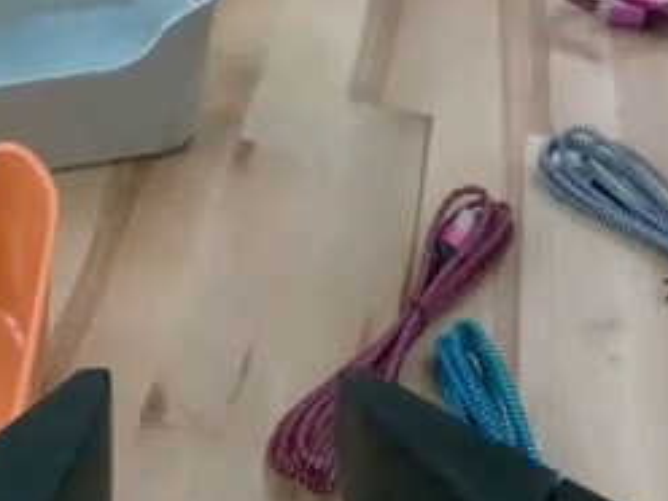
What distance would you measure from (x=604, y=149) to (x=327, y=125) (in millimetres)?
125

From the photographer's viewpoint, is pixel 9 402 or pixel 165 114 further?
pixel 165 114

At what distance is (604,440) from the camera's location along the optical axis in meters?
0.333

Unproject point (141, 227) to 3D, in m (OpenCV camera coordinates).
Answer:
(-0.083, -0.010, 0.367)

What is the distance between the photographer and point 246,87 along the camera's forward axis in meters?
0.442

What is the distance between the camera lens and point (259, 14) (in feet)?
1.596

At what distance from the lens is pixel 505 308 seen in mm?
368

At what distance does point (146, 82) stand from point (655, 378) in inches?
8.98

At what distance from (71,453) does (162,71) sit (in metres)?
0.301

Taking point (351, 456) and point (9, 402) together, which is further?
point (9, 402)

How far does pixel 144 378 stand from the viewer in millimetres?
317

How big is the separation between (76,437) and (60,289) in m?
0.272

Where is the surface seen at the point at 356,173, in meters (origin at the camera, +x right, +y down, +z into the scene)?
(0.008, -0.035, 0.409)

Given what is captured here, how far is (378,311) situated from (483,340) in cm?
4.3

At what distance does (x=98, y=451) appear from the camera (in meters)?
0.086

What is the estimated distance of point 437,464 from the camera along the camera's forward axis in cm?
8.1

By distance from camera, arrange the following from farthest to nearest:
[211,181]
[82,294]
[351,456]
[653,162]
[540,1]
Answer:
[540,1] > [653,162] > [211,181] > [82,294] > [351,456]

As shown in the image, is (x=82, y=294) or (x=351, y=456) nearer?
(x=351, y=456)

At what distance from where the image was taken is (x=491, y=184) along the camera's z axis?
0.417 meters

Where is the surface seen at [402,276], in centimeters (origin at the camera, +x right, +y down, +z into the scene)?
(2.6, 1.0, 37.1)

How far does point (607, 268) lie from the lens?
1.284 ft

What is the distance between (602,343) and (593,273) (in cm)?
3.6

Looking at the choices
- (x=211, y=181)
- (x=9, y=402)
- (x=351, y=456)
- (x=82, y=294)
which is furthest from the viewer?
(x=211, y=181)
